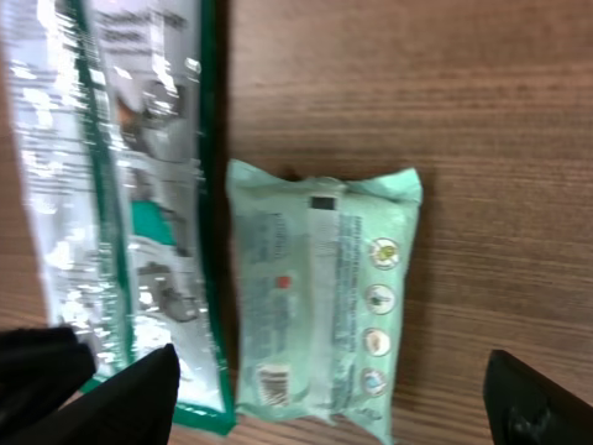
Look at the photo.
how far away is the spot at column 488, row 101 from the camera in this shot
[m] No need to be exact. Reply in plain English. Seen from the camera, the spot at column 488, row 101 lies at a depth of 0.14 m.
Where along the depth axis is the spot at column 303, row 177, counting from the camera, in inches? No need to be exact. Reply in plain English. Relative to the camera, the spot at column 303, row 177 sits at a depth of 7 in.
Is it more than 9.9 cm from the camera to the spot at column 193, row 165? yes
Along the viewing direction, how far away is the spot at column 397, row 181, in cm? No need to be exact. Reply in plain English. In this image, the depth of the spot at column 397, row 181 is roughly 15 cm.
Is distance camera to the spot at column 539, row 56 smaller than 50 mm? no
